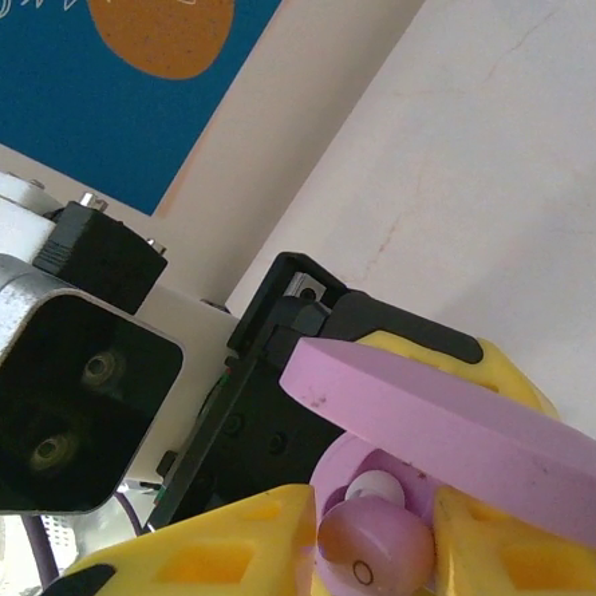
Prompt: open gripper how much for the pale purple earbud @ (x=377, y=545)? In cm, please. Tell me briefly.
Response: About 1.6 cm.

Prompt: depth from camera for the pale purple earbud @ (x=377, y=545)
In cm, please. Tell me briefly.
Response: I'd estimate 8.3 cm.

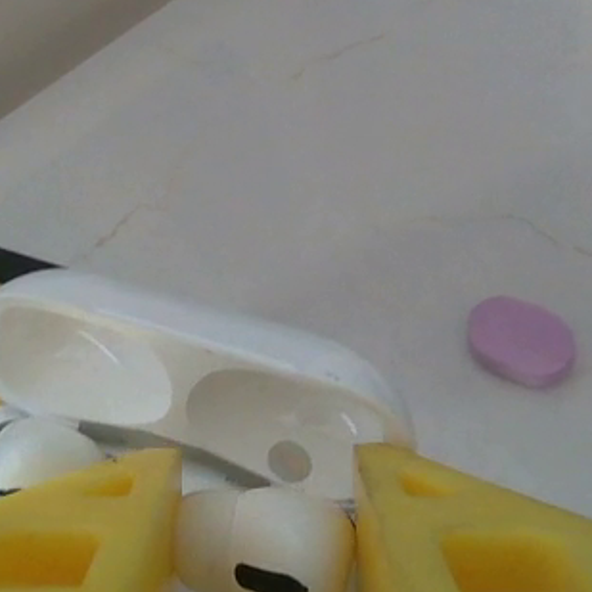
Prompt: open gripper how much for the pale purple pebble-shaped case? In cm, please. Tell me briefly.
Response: About 5.8 cm.

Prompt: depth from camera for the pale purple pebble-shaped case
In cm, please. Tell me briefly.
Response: I'd estimate 41.7 cm.

